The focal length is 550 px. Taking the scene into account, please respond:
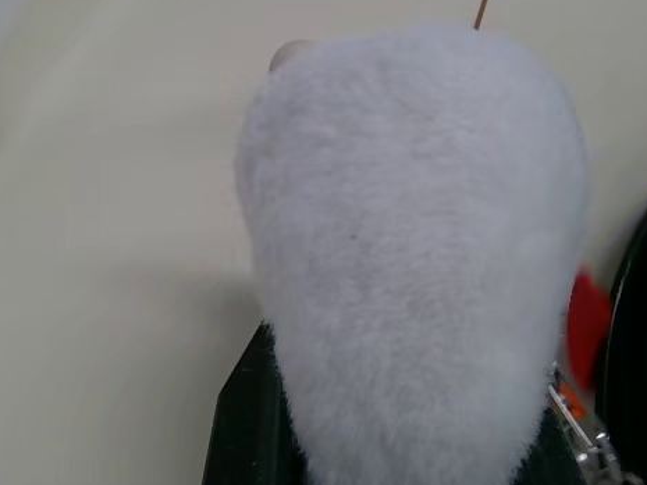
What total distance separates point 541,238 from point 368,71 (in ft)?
0.09

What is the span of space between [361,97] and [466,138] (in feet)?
0.04

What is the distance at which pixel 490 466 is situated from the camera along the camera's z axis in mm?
57

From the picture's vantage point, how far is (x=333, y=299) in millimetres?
59

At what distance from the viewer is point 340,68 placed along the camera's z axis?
0.07 metres

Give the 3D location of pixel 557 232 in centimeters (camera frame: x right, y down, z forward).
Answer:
(2.7, -0.1, 6.3)

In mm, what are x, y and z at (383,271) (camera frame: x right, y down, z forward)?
(6, 3, 58)

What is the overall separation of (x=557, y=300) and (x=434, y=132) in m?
0.02

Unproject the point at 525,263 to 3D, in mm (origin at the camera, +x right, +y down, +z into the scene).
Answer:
(22, 2, 60)

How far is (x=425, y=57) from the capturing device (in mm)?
65

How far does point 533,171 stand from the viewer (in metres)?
0.06

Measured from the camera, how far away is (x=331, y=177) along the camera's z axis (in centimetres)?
6.1

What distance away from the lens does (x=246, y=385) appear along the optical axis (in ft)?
0.21

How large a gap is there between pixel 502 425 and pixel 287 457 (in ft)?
0.07

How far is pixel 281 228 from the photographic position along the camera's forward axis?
0.06 metres

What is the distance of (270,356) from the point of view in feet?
0.22
